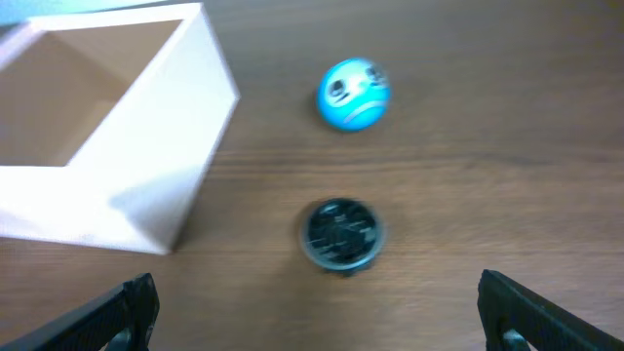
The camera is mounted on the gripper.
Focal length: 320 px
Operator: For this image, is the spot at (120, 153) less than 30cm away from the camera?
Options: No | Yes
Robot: Yes
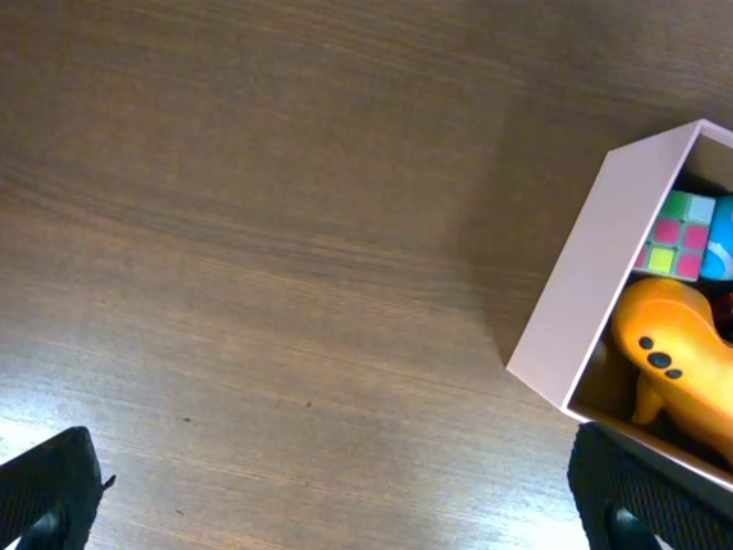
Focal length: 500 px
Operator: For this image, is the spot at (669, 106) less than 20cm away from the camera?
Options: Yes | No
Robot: No
